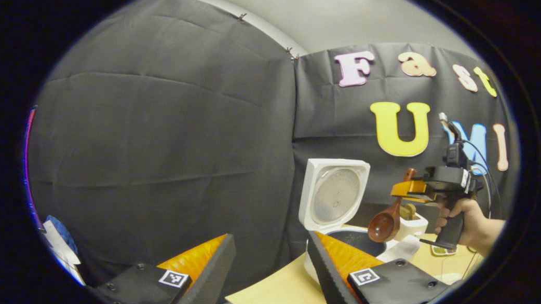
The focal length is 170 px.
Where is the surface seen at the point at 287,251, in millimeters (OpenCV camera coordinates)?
(122, 823, 998)

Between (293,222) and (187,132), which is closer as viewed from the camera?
(187,132)

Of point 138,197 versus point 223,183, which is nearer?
point 138,197

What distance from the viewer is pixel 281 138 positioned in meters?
1.025

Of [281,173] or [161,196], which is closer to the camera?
[161,196]

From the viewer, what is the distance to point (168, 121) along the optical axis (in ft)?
1.666

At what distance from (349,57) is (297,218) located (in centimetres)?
134.8

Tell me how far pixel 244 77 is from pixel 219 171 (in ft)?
1.906

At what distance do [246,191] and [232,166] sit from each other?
169mm

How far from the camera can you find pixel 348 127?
89.9cm

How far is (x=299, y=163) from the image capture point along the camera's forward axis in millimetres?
1078

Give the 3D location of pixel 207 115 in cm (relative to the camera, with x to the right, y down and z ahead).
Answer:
(-25.9, -17.3, 64.0)

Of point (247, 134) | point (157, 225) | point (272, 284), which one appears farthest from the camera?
point (247, 134)

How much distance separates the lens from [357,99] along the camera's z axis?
869mm

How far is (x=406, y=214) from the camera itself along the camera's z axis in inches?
18.68

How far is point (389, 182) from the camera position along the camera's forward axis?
69.0 centimetres

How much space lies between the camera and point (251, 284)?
0.729 metres

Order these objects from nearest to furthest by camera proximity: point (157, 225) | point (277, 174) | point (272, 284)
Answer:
1. point (272, 284)
2. point (157, 225)
3. point (277, 174)

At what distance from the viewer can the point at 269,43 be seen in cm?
102.5

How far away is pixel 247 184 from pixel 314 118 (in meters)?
0.658

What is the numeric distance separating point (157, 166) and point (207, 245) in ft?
1.648

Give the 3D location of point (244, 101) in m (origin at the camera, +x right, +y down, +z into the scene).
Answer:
(-0.134, -0.296, 0.807)

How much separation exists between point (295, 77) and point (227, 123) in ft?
2.841
